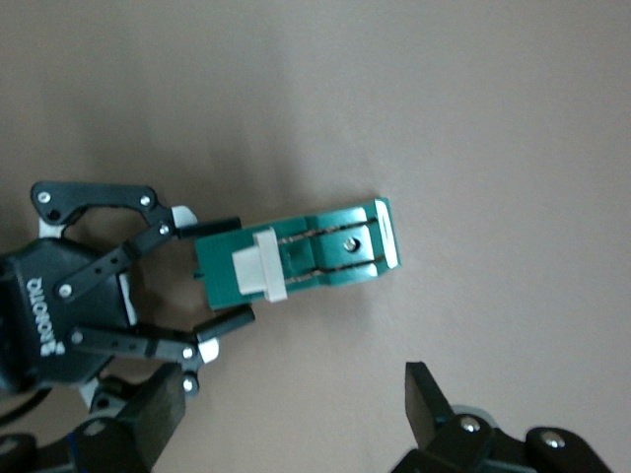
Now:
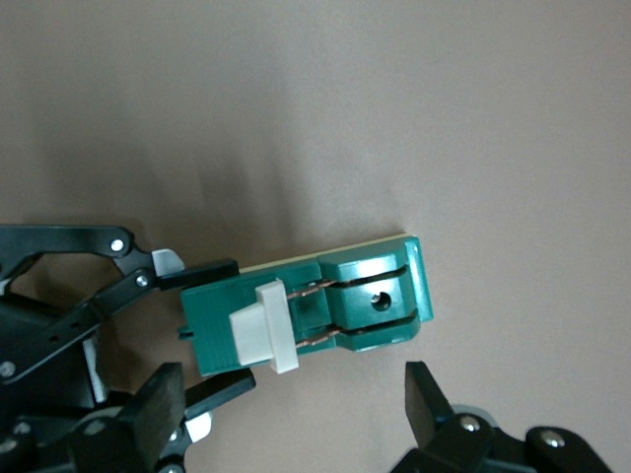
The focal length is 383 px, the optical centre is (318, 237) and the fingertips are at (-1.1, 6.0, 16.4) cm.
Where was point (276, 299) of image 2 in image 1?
[269, 242]
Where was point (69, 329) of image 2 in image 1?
[109, 264]
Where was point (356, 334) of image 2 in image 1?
[333, 273]
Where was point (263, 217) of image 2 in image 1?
[262, 182]
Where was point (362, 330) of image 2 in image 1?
[338, 269]
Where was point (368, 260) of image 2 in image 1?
[342, 212]
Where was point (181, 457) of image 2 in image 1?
[195, 374]
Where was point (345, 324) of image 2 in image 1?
[324, 264]
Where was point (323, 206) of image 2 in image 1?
[312, 174]
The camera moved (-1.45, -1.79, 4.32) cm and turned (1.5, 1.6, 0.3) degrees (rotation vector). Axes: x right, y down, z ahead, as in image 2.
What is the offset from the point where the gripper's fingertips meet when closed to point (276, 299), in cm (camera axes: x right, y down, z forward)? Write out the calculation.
Match in image 1: (269, 242)
Lens distortion: small
Corrected for the turn = (269, 242) rotated by (-1.5, -1.6, -0.3) degrees = (258, 252)
Disparity in y = 252 − 299 = -47 px
Pixels from centre = 252 − 237 = 15 px
Depth = (focal length × move down − pixels from centre × move ahead) / disparity = (383 × (-1.79) − 15 × 4.32) / (-47) = (-685.57 − 64.8) / (-47) = -750.37 / (-47) = 16.0 cm
Right of the camera = (x − centre x) × depth / focal length = (276 − 318) × 16.0 / 383 = -1.8 cm
Down from the camera = (y − centre y) × depth / focal length = (299 − 237) × 16.0 / 383 = 2.6 cm
Offset = (right, down, depth) − fingertips = (-1.8, 2.6, 16.0) − (-1.1, 6.0, 16.4) = (-0.7, -3.4, -0.4) cm
Between the fingers? no
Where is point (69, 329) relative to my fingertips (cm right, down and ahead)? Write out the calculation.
Match in image 1: (109, 264)
Lens distortion: small
Corrected for the turn = (109, 264) rotated by (-1.5, -1.6, -0.3) degrees = (95, 276)
Disparity in y = 276 − 329 = -53 px
Pixels from centre = 276 − 237 = 39 px
Depth = (focal length × move down − pixels from centre × move ahead) / disparity = (383 × (-1.79) − 39 × 4.32) / (-53) = (-685.57 − 168.48) / (-53) = -854.05 / (-53) = 16.1 cm
Right of the camera = (x − centre x) × depth / focal length = (69 − 318) × 16.1 / 383 = -10.5 cm
Down from the camera = (y − centre y) × depth / focal length = (329 − 237) × 16.1 / 383 = 3.9 cm
Offset = (right, down, depth) − fingertips = (-10.5, 3.9, 16.1) − (-1.1, 6.0, 16.4) = (-9.4, -2.1, -0.3) cm
Between the fingers? no
